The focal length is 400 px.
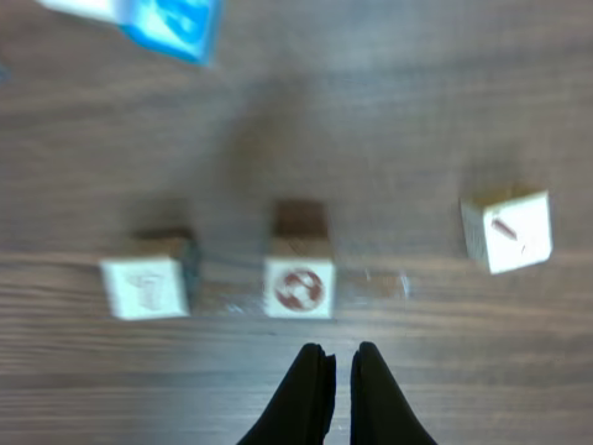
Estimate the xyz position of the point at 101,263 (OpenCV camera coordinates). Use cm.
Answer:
(-10.0, 2.1, 21.4)

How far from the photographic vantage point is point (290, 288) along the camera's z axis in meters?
0.187

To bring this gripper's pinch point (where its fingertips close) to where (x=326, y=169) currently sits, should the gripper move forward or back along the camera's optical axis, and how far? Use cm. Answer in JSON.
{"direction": "forward", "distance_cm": 10.4}

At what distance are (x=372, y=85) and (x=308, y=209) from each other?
0.221 feet

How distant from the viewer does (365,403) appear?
2.66 inches

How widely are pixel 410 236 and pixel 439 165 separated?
0.131 feet

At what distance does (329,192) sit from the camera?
202 mm

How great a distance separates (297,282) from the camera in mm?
186

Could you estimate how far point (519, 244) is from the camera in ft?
0.588

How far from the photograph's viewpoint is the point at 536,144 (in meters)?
0.194

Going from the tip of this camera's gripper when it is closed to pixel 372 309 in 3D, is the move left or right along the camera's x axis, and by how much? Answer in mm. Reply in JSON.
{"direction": "right", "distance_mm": 36}

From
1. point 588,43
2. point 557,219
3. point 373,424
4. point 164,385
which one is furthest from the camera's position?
point 164,385

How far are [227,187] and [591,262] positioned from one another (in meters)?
0.205

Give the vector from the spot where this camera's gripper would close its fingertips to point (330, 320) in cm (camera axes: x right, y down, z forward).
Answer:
(1.3, 2.1, 13.0)

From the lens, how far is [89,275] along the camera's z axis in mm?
216

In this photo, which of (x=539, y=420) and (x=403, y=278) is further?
(x=539, y=420)

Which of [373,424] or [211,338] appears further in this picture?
[211,338]

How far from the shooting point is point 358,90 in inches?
7.38

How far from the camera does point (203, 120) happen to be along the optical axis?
0.630 feet

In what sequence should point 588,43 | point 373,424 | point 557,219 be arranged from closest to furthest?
point 373,424 < point 588,43 < point 557,219

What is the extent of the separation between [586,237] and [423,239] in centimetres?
9.3

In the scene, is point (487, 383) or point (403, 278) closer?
point (403, 278)

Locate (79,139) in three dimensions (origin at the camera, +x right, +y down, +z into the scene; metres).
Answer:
(-0.101, -0.039, 0.195)

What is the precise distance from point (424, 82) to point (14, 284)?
0.231m

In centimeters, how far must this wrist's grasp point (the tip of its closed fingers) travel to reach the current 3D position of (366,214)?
12.1

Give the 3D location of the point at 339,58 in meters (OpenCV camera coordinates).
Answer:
(0.020, -0.075, 0.183)

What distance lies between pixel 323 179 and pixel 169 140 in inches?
2.96
